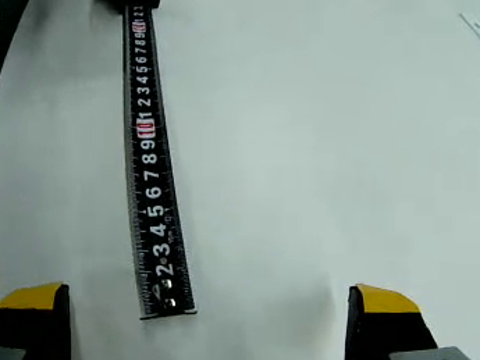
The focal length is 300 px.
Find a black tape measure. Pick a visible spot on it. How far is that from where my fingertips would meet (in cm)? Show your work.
Where the fingertips would meet: pixel (217, 277), depth ≈ 12.5 cm
Black tape measure: pixel (160, 263), depth ≈ 13.2 cm
Ahead = object depth - fingertip depth = 13.2 - 12.5 = 0.7 cm
Right of the fingertips ≈ -2.7 cm
Down from the fingertips ≈ -0.4 cm
Total distance = sqrt(ahead^2 + right^2 + down^2) = sqrt(0.7^2 + (-2.7)^2 + (-0.4)^2) = 2.8 cm
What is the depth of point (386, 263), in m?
0.140
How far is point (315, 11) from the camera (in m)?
0.243
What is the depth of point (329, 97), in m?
0.194
